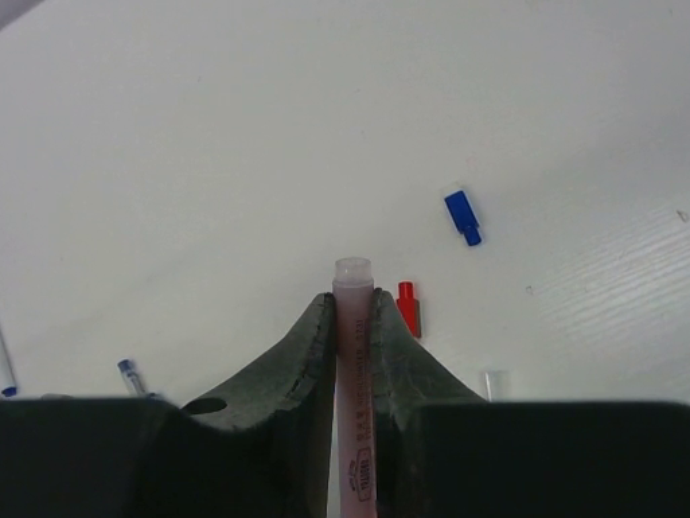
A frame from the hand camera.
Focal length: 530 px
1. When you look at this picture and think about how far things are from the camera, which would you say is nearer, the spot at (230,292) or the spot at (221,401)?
the spot at (221,401)
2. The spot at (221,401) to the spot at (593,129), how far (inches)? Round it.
12 inches
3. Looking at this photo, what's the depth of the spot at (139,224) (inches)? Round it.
17 inches
